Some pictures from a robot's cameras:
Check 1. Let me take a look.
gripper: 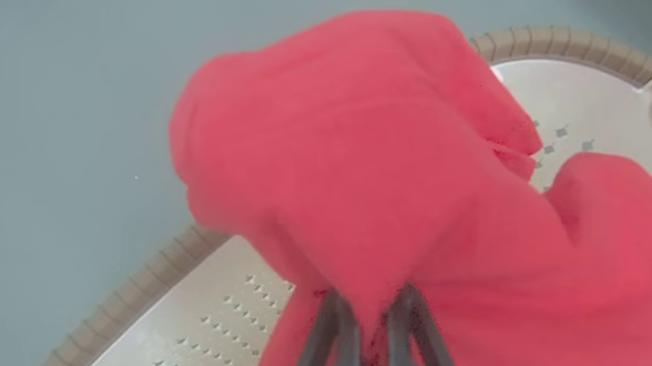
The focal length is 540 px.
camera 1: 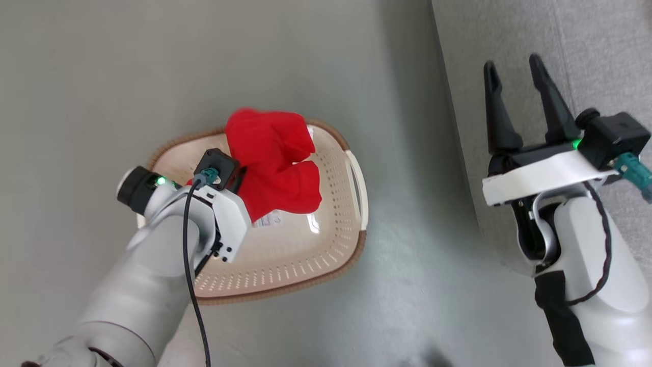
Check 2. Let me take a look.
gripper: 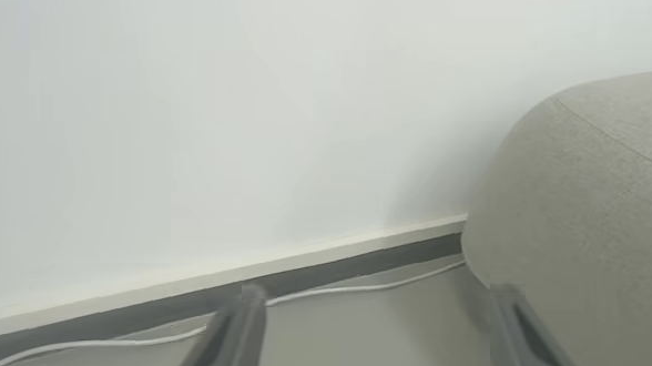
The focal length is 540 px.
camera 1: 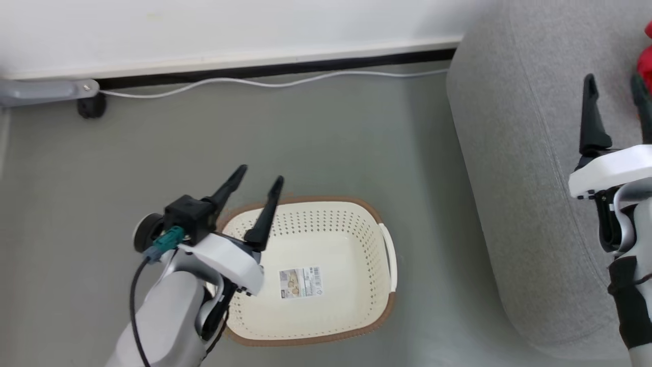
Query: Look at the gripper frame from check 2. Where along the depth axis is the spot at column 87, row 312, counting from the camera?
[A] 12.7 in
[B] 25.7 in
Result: [B] 25.7 in
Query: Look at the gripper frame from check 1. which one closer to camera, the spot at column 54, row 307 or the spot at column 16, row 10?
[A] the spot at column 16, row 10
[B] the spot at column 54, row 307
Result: [B] the spot at column 54, row 307
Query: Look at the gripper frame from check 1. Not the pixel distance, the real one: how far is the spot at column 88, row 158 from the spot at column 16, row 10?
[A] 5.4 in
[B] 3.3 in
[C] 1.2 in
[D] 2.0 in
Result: [A] 5.4 in
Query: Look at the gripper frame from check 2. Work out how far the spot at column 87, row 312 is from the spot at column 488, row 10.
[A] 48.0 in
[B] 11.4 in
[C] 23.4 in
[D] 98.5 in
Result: [C] 23.4 in
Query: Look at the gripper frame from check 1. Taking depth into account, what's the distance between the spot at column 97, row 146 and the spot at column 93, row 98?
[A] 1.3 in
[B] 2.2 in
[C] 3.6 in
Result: [A] 1.3 in
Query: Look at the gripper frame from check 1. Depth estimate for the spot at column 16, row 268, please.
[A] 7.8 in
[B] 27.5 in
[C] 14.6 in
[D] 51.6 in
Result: [C] 14.6 in
